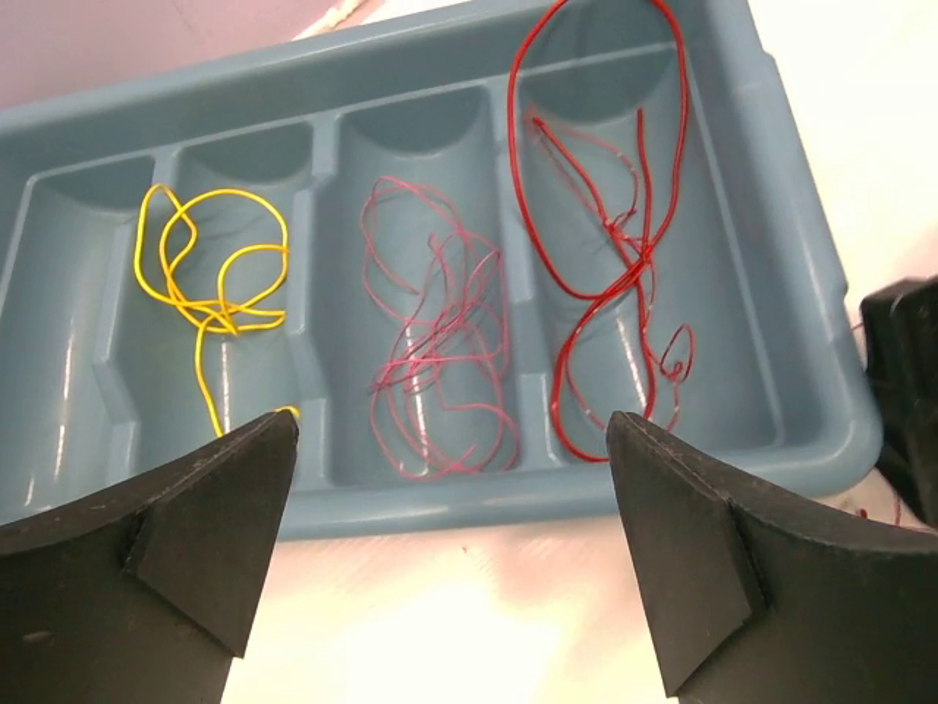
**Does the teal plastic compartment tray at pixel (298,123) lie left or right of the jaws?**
That's left.

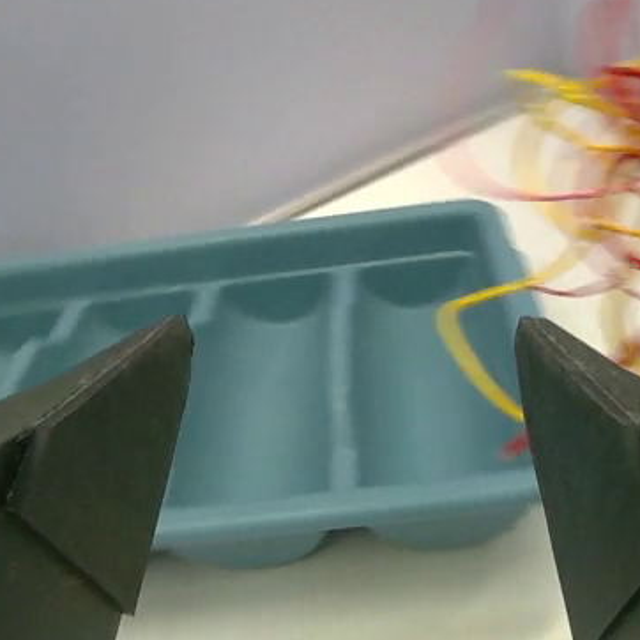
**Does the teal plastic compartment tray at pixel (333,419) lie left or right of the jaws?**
That's left.

